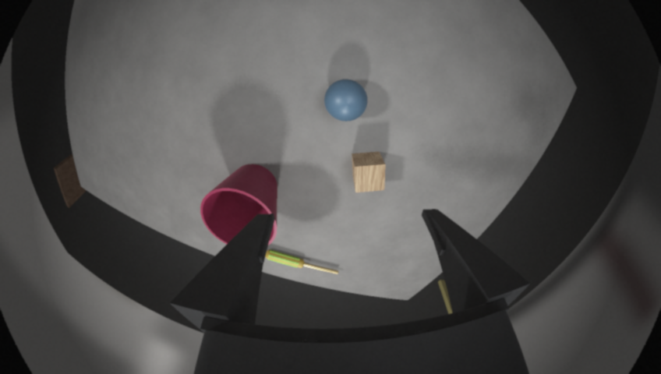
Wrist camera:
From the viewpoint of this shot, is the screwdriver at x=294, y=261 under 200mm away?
No
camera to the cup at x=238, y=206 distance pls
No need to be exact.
277mm
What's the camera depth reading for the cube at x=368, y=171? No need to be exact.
235mm
